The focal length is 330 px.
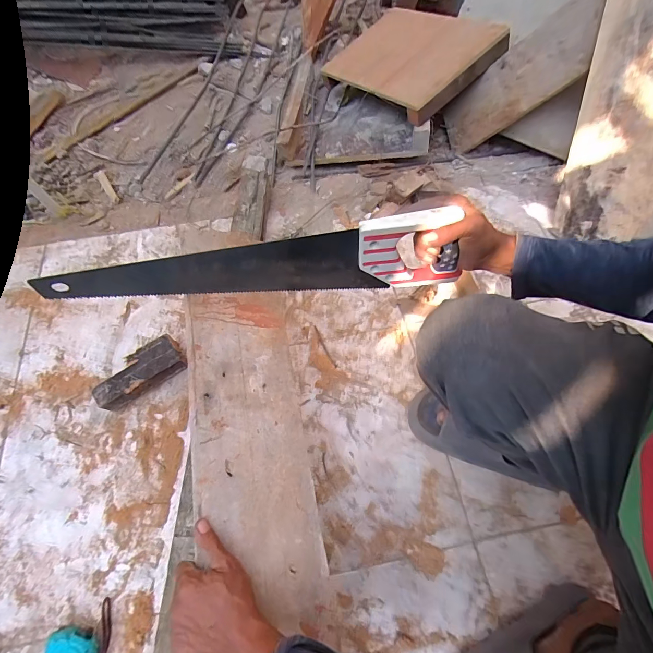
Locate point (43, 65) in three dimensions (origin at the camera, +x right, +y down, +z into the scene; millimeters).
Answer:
(-1034, -952, 1219)

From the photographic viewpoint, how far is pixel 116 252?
81.1 cm

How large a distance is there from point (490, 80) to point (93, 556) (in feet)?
4.312

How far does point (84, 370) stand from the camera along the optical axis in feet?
2.236

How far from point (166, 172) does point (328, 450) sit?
95.0 centimetres

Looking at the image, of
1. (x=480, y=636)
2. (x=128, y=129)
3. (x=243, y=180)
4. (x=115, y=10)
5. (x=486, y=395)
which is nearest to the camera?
(x=486, y=395)

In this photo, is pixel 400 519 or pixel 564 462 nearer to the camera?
pixel 564 462

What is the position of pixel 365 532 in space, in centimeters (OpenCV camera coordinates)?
(6.6, 34.5, 55.7)

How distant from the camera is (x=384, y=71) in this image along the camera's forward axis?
87.7 cm

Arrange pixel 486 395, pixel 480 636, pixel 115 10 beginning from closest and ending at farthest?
1. pixel 486 395
2. pixel 480 636
3. pixel 115 10

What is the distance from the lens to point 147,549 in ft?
1.798

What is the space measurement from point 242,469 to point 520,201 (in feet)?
2.894

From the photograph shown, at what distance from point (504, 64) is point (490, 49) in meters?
0.050

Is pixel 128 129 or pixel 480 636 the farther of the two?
pixel 128 129

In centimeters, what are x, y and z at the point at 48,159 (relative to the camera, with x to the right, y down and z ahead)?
(-87.0, -52.3, 104.3)

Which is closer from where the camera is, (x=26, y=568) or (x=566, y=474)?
(x=566, y=474)

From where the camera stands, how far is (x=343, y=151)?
95.6 centimetres

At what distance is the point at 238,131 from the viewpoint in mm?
1080

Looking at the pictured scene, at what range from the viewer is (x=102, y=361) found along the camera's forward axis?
689 mm

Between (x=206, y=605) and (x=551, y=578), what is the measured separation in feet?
1.722

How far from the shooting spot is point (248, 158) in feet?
3.360

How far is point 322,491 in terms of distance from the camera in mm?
579

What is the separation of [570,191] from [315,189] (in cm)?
60.6
